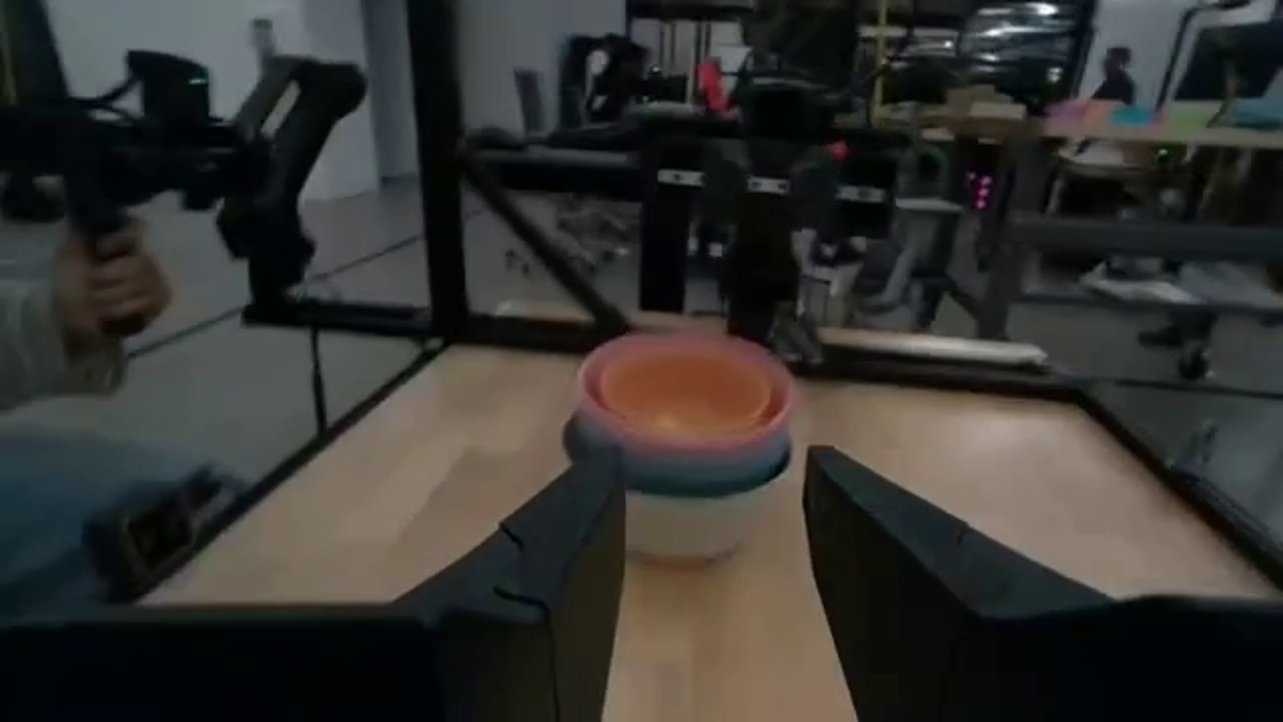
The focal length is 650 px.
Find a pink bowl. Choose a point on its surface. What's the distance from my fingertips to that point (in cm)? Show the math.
Where the fingertips would meet: at (709, 474), depth ≈ 10.9 cm
Pink bowl: at (644, 343), depth ≈ 49.7 cm
Ahead = object depth - fingertip depth = 49.7 - 10.9 = 38.8 cm
Right of the fingertips ≈ -1.2 cm
Down from the fingertips ≈ -3.3 cm
Straight-line distance = √(ahead² + right² + down²) = √(38.8² + (-1.2)² + (-3.3)²) = 39.0 cm
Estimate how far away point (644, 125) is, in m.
0.994
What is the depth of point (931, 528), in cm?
7.4
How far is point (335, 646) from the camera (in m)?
0.037
